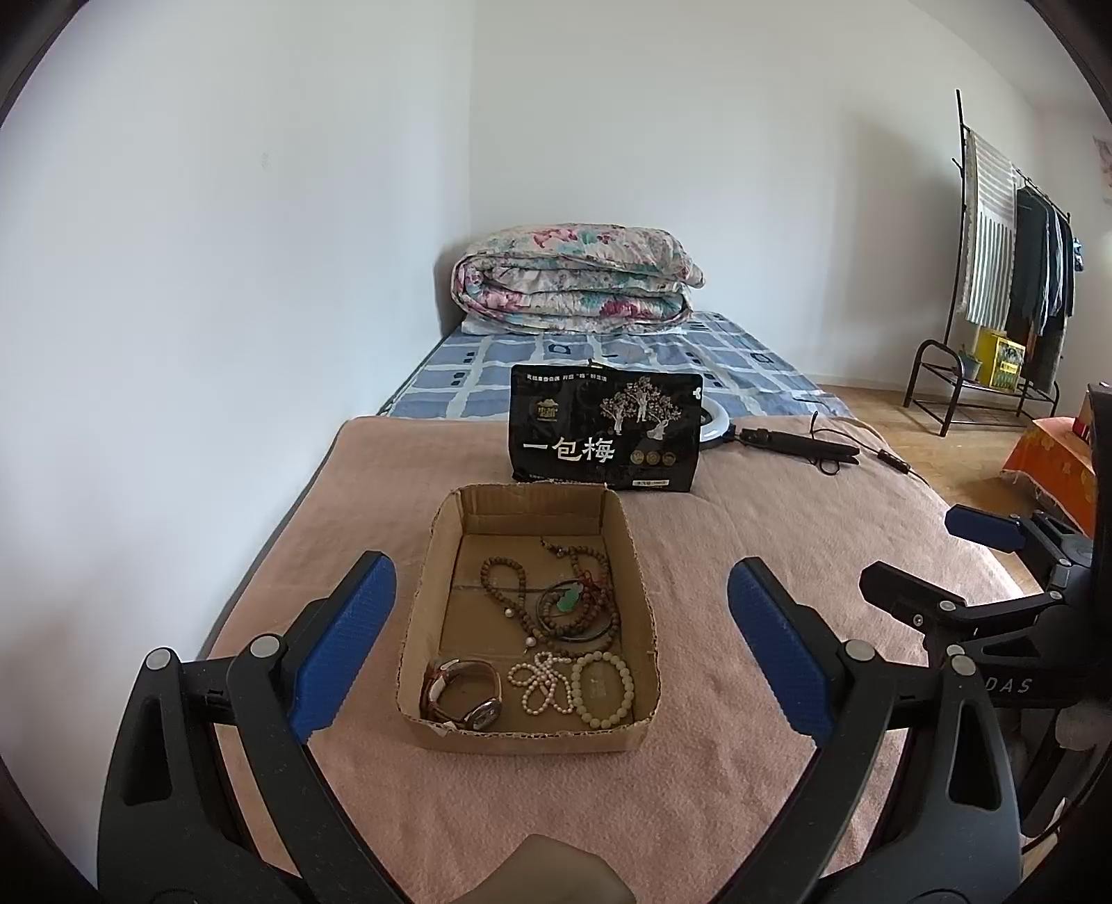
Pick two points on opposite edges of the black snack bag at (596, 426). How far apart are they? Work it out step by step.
True span ~ 23.5 cm
Edge pixels: (509, 420), (699, 433)
Span in the image = sqrt((699 - 509)**2 + (433 - 420)**2) = 190 px
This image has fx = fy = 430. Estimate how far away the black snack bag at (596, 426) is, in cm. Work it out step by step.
Depth = focal length * true span / span in the image = 430 * 23.5 / 190 = 53.2 cm
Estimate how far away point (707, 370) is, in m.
1.000
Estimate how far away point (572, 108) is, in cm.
130.6
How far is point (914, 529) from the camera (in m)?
0.429
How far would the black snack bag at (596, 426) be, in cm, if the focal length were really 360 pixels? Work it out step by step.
Depth = focal length * true span / span in the image = 360 * 23.5 / 190 = 44.5 cm
